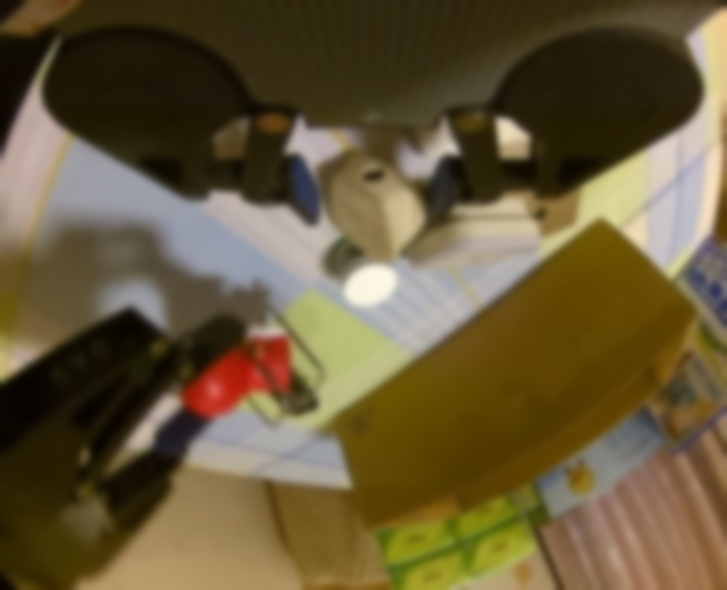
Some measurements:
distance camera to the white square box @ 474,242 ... 148 mm
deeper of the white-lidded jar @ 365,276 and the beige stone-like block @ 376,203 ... the white-lidded jar
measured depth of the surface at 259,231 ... 178 mm
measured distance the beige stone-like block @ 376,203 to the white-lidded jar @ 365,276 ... 50 mm
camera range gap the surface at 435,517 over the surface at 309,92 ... 295 mm
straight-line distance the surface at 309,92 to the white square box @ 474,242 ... 114 mm
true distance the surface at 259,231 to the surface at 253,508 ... 962 mm
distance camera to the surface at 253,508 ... 825 mm
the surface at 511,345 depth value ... 256 mm
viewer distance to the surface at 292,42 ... 38 mm
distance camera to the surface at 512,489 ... 368 mm
